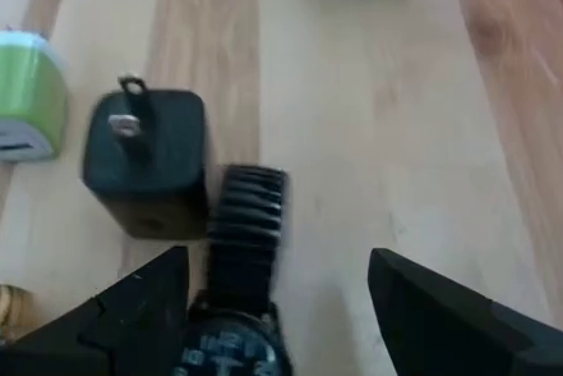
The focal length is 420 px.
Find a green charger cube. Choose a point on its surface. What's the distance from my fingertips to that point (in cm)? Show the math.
Where the fingertips would meet: at (281, 266), depth: about 10.9 cm
Green charger cube: at (8, 117), depth: about 13.1 cm
Forward = object depth - fingertip depth = 13.1 - 10.9 = 2.2 cm
Right of the fingertips: about -8.4 cm
Down from the fingertips: about -4.3 cm
Distance = sqrt(forward^2 + right^2 + down^2) = sqrt(2.2^2 + (-8.4)^2 + (-4.3)^2) = 9.7 cm
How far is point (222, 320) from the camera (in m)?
0.104
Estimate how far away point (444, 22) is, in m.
0.176
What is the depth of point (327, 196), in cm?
14.4
